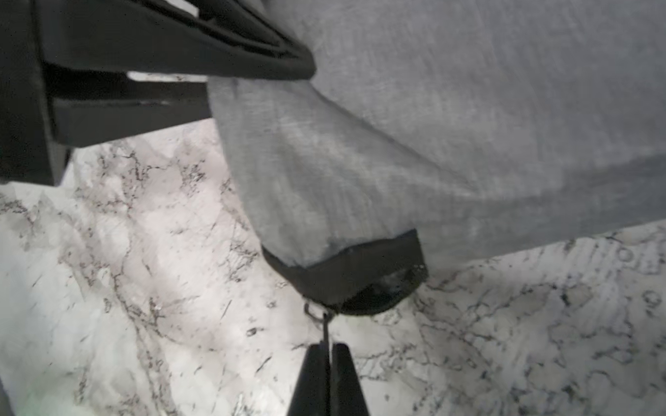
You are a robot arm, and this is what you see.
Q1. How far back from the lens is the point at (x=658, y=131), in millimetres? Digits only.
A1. 95

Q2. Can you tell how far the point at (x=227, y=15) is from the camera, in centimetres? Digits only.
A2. 10.8

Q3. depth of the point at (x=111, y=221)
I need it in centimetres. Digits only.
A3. 23.9

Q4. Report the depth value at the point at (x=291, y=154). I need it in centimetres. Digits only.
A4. 11.1

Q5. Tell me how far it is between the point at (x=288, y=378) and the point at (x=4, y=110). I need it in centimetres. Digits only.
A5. 14.3

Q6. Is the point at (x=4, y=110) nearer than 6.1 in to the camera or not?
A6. yes

